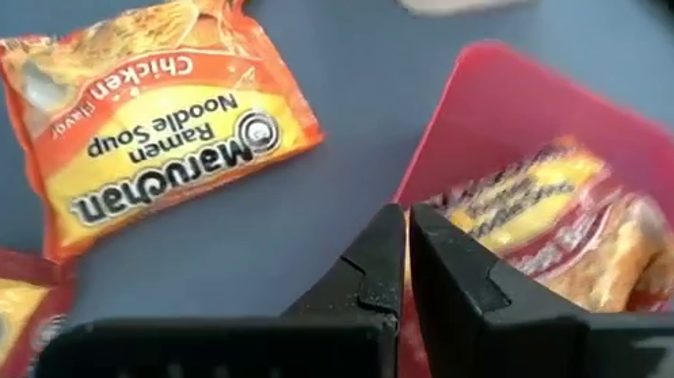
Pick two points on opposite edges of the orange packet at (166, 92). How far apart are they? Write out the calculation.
True span ≈ 12.6 cm
Edges: (25, 148), (276, 50)
Span in the image = sqrt((276 - 25)^2 + (148 - 50)^2) = 269 px
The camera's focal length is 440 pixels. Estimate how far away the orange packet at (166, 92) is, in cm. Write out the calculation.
Depth = focal length * true span / span in the image = 440 * 12.6 / 269 = 20.6 cm
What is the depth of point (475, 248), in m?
0.08
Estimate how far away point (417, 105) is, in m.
0.27
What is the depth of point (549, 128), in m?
0.24
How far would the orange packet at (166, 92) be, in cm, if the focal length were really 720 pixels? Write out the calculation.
Depth = focal length * true span / span in the image = 720 * 12.6 / 269 = 33.7 cm
